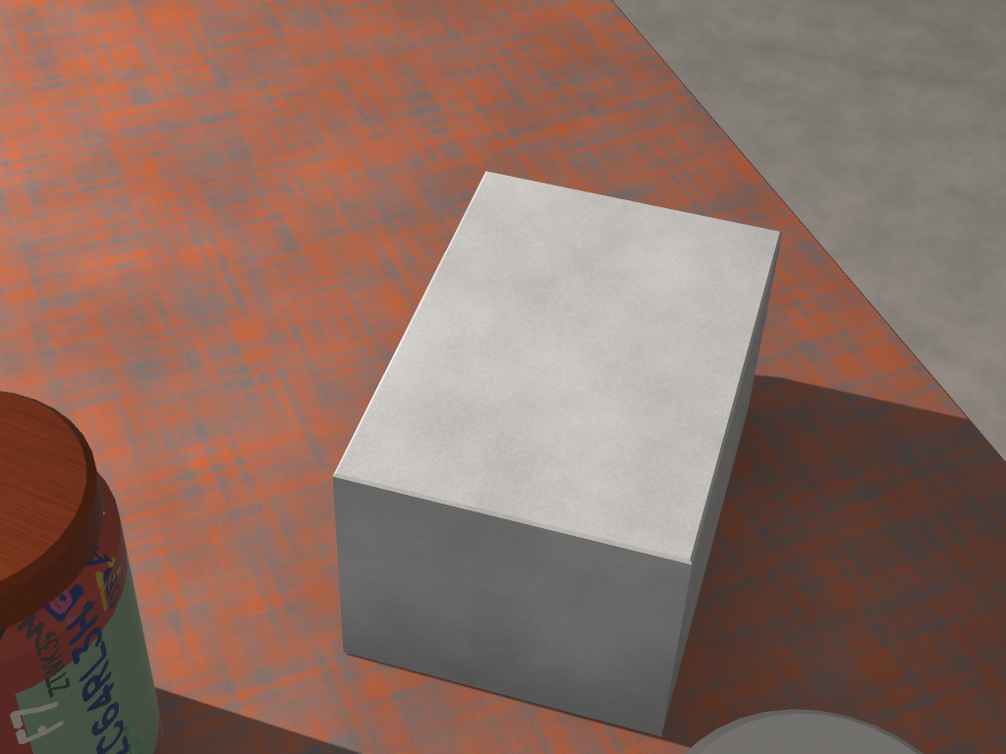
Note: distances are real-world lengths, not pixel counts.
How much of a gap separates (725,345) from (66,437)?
7.36 inches

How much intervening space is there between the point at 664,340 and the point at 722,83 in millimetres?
1456

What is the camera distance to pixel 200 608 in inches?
19.22

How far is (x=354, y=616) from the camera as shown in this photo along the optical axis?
46.3 centimetres

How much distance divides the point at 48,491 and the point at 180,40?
1.255ft

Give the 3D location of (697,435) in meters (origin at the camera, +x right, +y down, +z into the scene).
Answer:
(0.052, 0.016, 0.437)

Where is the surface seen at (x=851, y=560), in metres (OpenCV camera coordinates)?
(0.109, 0.057, 0.510)

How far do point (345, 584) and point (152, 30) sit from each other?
0.35 m

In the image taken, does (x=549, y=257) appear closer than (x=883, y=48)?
Yes

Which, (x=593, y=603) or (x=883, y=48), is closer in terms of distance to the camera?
(x=593, y=603)

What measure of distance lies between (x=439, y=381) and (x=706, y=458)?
0.251 feet

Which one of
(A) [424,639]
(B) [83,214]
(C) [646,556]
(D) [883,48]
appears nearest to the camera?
(C) [646,556]

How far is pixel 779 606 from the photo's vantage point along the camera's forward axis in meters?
0.50

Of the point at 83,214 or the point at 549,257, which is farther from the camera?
the point at 83,214

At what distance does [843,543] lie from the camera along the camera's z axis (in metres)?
0.51

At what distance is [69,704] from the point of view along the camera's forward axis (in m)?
0.38

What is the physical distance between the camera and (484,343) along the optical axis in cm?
46.0

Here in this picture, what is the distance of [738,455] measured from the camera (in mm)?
540

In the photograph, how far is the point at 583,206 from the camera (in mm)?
506

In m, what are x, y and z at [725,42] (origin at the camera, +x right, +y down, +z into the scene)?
(0.264, -0.396, 1.930)

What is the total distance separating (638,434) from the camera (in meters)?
0.44

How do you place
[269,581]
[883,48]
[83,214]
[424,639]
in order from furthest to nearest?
[883,48] > [83,214] > [269,581] > [424,639]

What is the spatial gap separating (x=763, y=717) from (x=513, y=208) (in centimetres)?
17.4
